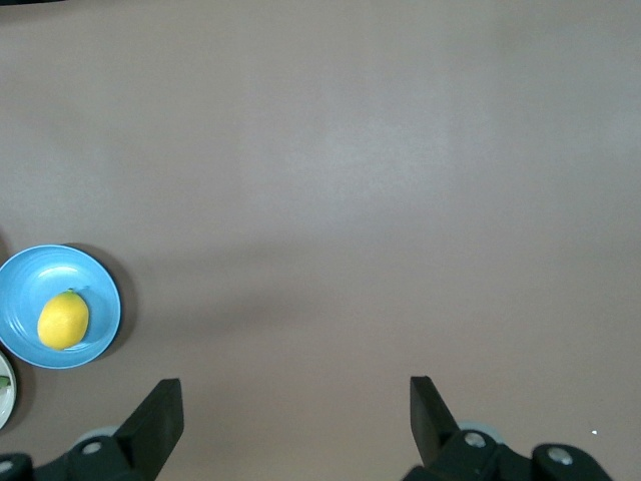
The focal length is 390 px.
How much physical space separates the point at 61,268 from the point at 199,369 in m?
0.272

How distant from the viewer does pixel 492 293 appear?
64.5 centimetres

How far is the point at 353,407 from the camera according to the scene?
2.156 feet

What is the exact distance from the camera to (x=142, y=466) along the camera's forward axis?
0.380ft

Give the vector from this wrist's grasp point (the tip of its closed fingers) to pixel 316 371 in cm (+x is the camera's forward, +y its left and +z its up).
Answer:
(48.5, -0.1, -15.7)

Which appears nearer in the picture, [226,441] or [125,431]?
[125,431]

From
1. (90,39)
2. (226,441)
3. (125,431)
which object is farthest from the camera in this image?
(226,441)

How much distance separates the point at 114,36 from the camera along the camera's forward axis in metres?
0.585

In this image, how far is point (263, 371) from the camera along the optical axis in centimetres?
64.6

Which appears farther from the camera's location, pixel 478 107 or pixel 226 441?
pixel 226 441

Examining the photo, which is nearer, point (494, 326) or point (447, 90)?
point (447, 90)

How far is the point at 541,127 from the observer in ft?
2.031

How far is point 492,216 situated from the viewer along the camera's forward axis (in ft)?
2.071

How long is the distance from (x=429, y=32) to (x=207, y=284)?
529 mm

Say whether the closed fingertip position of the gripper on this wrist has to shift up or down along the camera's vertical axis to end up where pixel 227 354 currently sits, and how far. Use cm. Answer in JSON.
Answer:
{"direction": "down", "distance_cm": 12.6}

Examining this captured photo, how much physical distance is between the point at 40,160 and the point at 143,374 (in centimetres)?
37.7

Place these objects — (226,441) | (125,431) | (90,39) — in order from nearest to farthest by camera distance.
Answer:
(125,431)
(90,39)
(226,441)

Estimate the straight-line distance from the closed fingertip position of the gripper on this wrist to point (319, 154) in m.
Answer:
0.490

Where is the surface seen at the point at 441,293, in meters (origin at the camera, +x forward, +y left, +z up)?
(0.642, -0.196, -0.084)

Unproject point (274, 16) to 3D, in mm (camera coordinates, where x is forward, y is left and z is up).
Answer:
(589, 74, 345)

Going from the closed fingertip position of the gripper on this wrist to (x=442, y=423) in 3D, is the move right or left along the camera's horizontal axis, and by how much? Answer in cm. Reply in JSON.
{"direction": "right", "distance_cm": 4.6}

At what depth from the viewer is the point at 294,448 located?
26.03 inches

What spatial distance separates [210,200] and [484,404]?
57.4 cm

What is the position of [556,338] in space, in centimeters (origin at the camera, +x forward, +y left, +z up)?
(65.7, -39.9, -16.4)

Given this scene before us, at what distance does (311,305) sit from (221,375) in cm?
19.2

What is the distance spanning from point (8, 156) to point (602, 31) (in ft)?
3.121

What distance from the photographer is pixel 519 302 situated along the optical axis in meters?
0.648
